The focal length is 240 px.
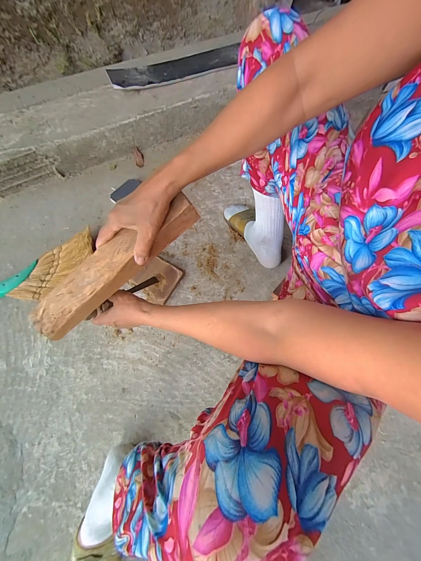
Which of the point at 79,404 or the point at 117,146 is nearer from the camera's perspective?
the point at 79,404

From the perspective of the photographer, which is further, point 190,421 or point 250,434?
point 190,421

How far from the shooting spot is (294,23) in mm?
360

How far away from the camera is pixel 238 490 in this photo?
0.149 meters

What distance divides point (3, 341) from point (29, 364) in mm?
89

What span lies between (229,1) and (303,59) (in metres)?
1.014

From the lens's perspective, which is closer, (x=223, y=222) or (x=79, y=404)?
(x=79, y=404)

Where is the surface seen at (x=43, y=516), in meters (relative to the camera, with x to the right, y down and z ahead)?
(-0.317, 0.448, 0.447)

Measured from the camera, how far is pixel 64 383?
1.736 feet

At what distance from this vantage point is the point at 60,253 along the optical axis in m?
0.610

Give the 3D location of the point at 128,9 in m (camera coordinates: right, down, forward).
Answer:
(-0.276, -0.916, 0.795)

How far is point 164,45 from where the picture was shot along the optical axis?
0.919 meters

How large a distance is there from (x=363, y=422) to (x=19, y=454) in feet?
2.083

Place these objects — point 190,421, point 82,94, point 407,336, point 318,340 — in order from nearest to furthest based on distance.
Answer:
point 407,336 < point 318,340 < point 190,421 < point 82,94

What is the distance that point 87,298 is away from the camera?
35.8 centimetres

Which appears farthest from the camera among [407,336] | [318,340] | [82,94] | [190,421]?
[82,94]

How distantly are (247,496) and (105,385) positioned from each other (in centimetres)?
47.7

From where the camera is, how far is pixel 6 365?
537 millimetres

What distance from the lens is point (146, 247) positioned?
13.09 inches

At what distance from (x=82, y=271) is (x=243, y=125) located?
0.303 meters

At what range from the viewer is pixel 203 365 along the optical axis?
55.5 cm

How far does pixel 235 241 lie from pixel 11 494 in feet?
2.378

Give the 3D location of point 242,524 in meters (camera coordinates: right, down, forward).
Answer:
(0.019, 0.143, 0.138)
